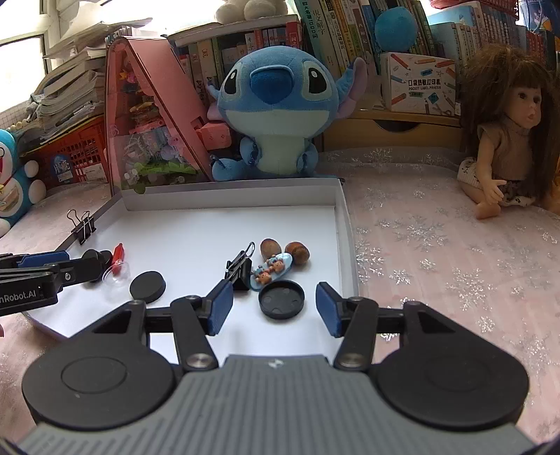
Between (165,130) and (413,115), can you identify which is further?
(413,115)

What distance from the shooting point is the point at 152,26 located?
1.293 ft

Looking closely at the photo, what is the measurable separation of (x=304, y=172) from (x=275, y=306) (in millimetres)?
169

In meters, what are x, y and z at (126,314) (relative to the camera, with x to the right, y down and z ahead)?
(-0.052, 0.031, 0.075)

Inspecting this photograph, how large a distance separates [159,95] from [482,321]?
1.284 feet

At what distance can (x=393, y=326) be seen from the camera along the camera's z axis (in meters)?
0.081

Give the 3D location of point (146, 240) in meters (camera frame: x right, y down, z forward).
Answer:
(-0.146, 0.019, 0.266)

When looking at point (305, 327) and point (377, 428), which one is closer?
point (377, 428)

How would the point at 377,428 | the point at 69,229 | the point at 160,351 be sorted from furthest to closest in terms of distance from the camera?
1. the point at 69,229
2. the point at 160,351
3. the point at 377,428

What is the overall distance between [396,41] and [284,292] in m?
0.382

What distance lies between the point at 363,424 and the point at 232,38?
46.6cm

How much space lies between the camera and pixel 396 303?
172mm

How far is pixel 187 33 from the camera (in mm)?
327

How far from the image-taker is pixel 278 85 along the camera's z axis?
245 mm

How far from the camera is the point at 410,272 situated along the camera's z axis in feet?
0.638

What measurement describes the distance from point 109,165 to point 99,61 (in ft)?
0.735

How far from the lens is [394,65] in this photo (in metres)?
0.303

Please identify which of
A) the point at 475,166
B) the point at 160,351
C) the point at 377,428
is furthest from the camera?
the point at 475,166

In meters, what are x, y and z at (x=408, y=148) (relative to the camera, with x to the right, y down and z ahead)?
(0.199, -0.113, 0.348)

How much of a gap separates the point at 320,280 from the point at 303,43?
336 mm

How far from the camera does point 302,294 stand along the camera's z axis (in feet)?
0.595

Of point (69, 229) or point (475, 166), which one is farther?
point (69, 229)

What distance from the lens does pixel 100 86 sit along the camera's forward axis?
0.338 m
